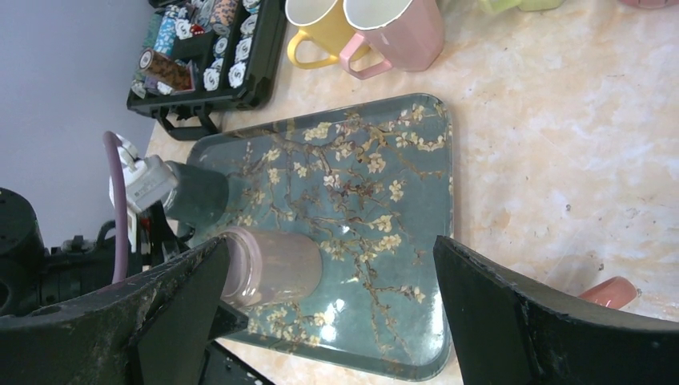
**How far do I shift left or right to line up with the tray at 340,178? Tell me briefly.**
Best guess: 0.2in to the right.

**How far is the pink mug at 397,24 from the end of the gripper fingers? Tell me briefly.**
10.1in, roughly.

**find the forward offset of the tray at 340,178 from the fingertips along the gripper's axis
Tell me briefly.**
Close to 8.7in.

